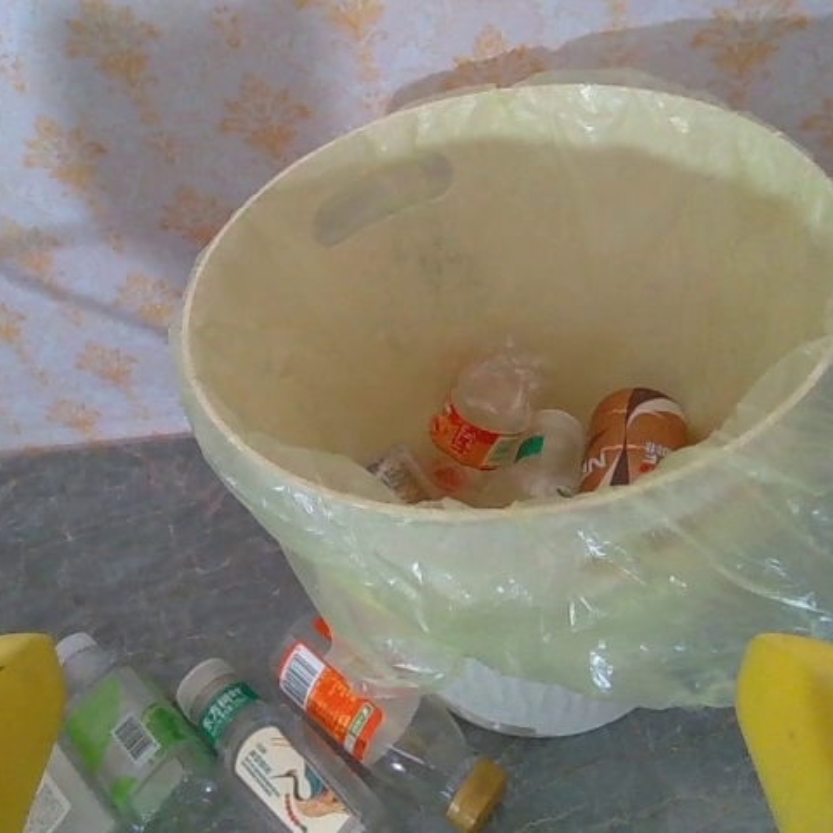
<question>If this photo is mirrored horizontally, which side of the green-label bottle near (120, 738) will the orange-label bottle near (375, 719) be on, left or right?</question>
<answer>Left.</answer>
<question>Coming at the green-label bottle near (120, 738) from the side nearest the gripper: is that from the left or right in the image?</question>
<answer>Right.</answer>
